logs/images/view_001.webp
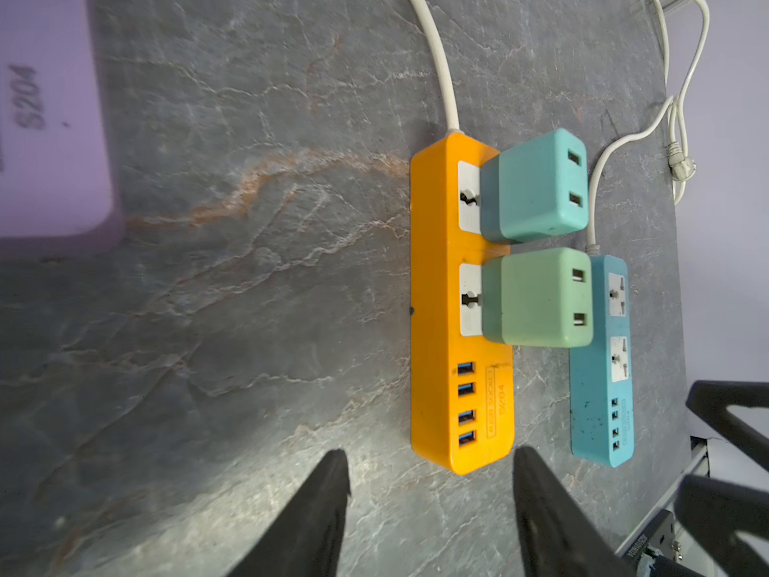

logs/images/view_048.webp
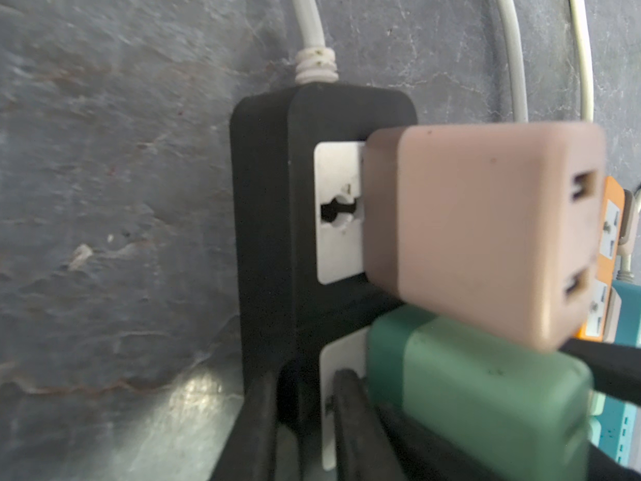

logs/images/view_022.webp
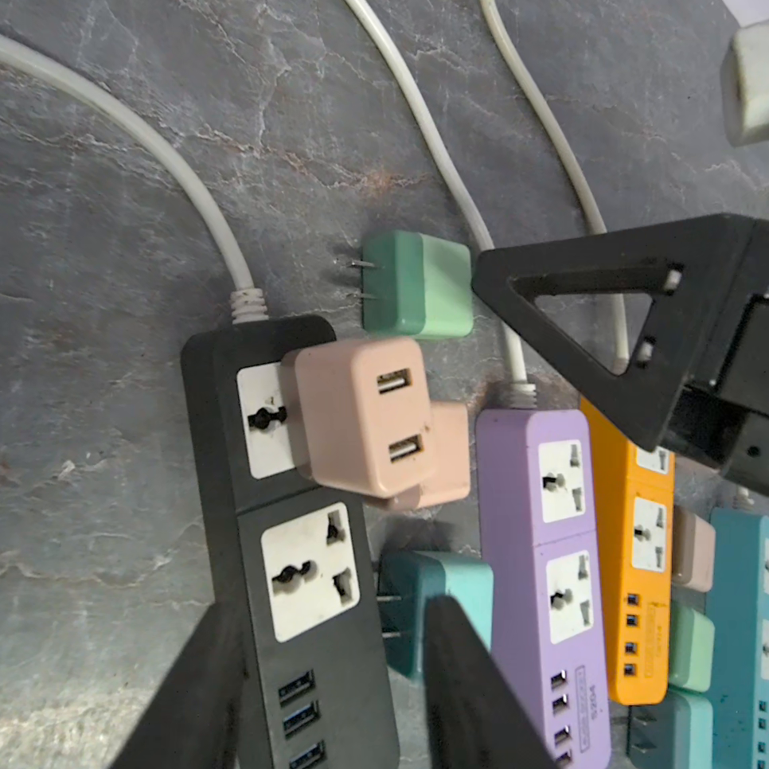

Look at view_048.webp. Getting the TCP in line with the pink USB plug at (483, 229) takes 3.6 cm right and 5.2 cm up.
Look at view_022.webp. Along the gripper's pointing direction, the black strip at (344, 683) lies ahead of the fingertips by 5.2 cm.
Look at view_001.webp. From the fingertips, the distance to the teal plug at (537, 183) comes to 11.8 cm.
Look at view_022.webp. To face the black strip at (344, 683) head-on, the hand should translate 0.9 cm right and 9.7 cm down.
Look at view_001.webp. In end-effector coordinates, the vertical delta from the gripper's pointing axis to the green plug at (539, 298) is 1.8 cm up.
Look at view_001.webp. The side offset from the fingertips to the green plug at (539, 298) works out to 5.2 cm right.
